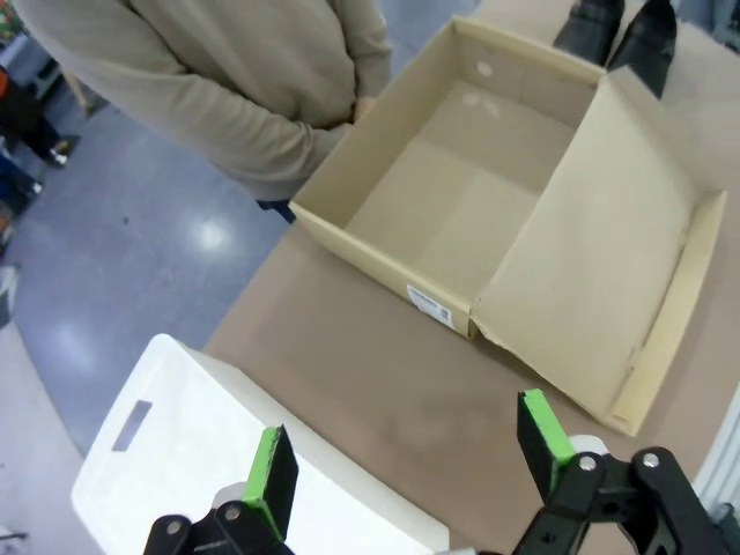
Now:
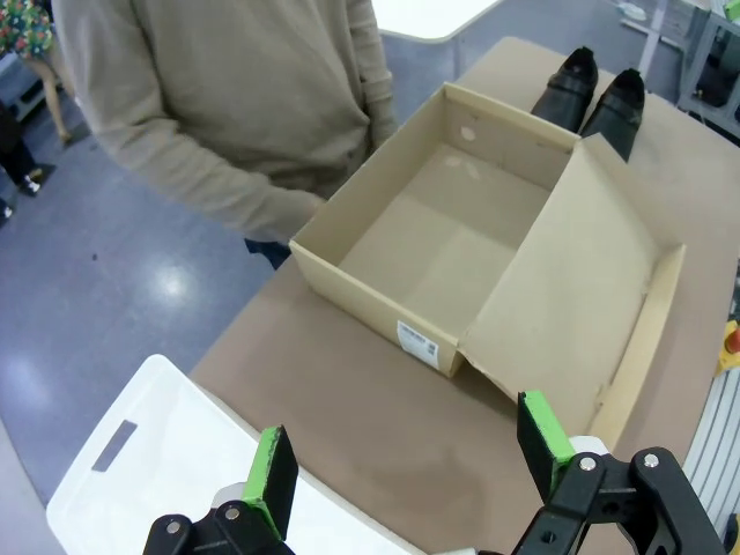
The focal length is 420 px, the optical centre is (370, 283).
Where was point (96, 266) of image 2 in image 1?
[128, 230]
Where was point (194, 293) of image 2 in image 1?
[227, 246]
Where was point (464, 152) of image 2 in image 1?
[482, 88]
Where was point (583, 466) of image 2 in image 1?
on the gripper
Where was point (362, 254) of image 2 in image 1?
[375, 208]
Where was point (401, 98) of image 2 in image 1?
[425, 34]
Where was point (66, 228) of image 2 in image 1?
[95, 196]
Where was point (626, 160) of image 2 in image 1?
[658, 96]
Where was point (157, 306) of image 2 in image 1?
[191, 264]
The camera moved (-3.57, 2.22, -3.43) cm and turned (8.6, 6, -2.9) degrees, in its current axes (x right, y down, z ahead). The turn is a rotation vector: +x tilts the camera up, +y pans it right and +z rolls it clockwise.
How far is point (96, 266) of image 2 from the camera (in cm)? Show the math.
In image 1: (128, 230)
Lens distortion: too large to triangulate
Depth ≈ 187.9 cm
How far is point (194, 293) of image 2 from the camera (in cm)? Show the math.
In image 1: (227, 246)
Lens distortion: too large to triangulate
Depth ≈ 172.1 cm
